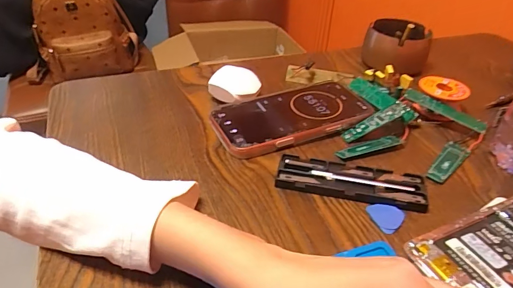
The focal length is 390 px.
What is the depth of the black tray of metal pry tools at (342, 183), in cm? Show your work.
Edge pixels: (277, 170), (426, 195)
Actual size parallel to the image plane: about 13.2 cm
Size in the image = sqrt((426 - 277)^2 + (195 - 170)^2) = 151 px
Distance = focal length * actual size / size in the image = 390 * 13.2 / 151 = 34.1 cm
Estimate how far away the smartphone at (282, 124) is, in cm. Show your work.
Edge pixels: (218, 137), (368, 103)
Actual size parallel to the image plane: about 16.2 cm
Size in the image = sqrt((368 - 218)^2 + (137 - 103)^2) = 154 px
Distance = focal length * actual size / size in the image = 390 * 16.2 / 154 = 41.0 cm
